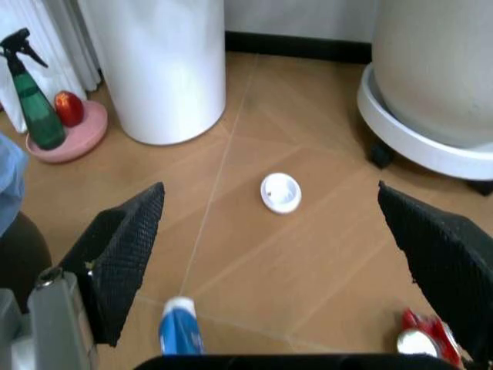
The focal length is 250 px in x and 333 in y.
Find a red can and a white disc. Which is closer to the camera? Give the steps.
Red can: at (420, 340), depth ≈ 35.4 cm
White disc: at (281, 192), depth ≈ 57.2 cm
Comparison: 35.4 < 57.2
Answer: red can
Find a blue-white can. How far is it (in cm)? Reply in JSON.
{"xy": [179, 338], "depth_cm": 36.3}
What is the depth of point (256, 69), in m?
0.94
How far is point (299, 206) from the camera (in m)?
0.57
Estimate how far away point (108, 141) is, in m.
0.72
